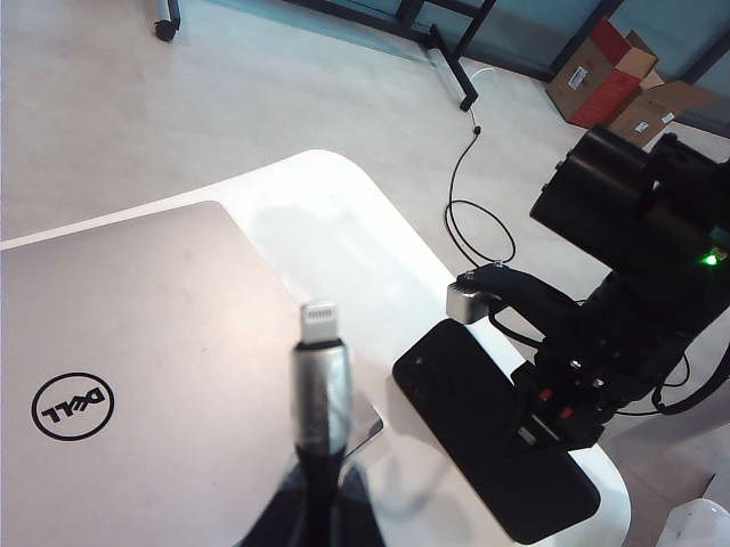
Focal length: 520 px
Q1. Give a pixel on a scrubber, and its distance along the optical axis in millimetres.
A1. Scrubber not visible.

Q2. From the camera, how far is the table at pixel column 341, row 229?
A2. 503 millimeters.

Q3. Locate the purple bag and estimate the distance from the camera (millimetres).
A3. Not found.

